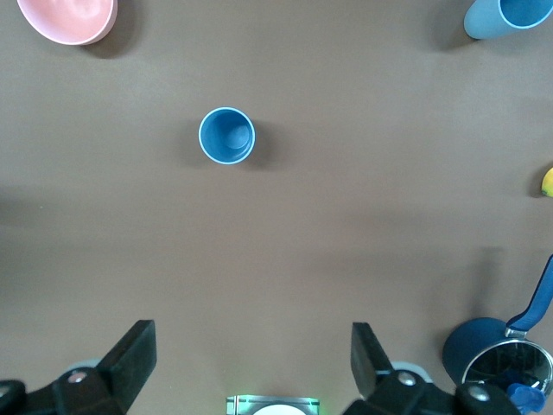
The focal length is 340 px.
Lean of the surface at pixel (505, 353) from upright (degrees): 79
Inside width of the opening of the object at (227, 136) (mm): 72
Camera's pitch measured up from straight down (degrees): 14
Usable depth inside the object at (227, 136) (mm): 102
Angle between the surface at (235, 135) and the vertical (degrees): 87
